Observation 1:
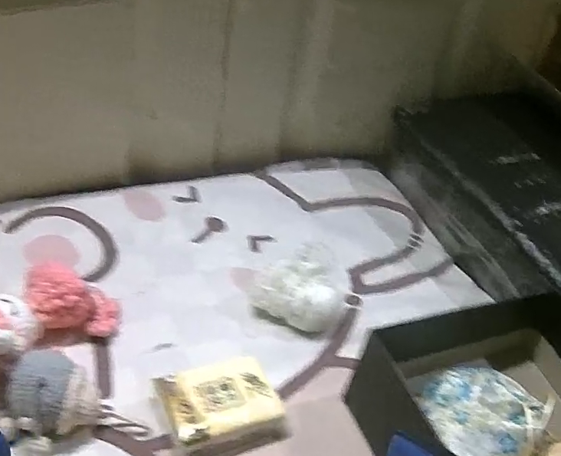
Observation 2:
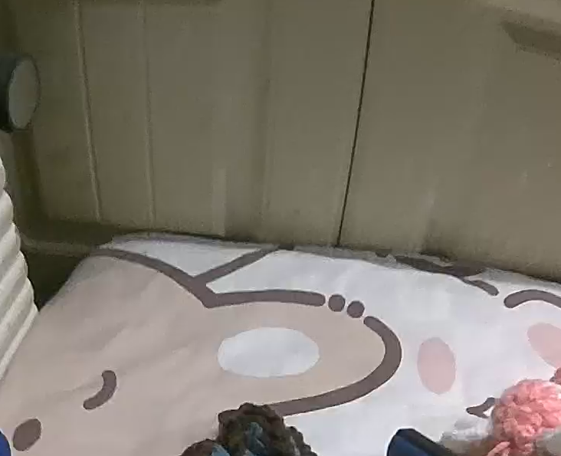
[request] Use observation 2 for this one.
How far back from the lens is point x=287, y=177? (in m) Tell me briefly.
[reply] Around 0.440 meters.
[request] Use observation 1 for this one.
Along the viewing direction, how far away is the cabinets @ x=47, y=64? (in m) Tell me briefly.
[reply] Depth: 0.439 meters.
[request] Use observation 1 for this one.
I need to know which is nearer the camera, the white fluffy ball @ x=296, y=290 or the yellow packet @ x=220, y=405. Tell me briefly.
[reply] That's the yellow packet.
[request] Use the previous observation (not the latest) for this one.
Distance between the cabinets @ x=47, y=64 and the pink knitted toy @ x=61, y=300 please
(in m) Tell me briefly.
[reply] Around 0.205 meters, point to point.
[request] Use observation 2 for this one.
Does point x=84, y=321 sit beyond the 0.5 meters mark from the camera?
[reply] no
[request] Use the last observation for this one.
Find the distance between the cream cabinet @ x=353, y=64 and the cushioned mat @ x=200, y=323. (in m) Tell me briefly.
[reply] Around 0.209 meters, point to point.
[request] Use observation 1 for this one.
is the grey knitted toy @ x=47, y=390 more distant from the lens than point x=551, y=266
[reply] no
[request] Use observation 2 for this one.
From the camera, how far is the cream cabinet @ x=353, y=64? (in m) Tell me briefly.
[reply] That's 0.384 meters.
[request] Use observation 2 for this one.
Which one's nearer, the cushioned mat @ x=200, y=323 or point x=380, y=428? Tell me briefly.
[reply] Point x=380, y=428 is closest.
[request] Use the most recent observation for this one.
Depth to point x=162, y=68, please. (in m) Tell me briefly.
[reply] Around 0.394 meters.
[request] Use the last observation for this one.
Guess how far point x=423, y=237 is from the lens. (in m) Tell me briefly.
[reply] 0.460 meters.
